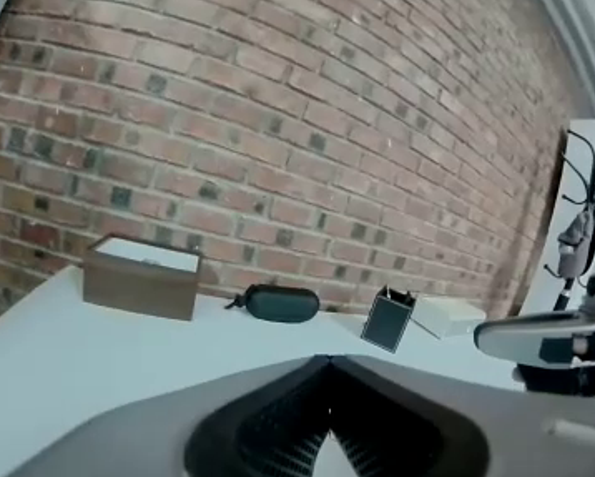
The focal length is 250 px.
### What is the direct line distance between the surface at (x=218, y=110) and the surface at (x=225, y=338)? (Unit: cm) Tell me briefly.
Estimated: 44.2 cm.

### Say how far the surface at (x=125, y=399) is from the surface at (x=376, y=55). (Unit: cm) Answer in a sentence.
I get 82.4 cm.

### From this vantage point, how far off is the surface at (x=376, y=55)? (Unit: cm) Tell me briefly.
Estimated at 53.5 cm.

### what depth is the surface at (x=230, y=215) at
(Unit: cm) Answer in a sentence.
I'd estimate 54.0 cm.

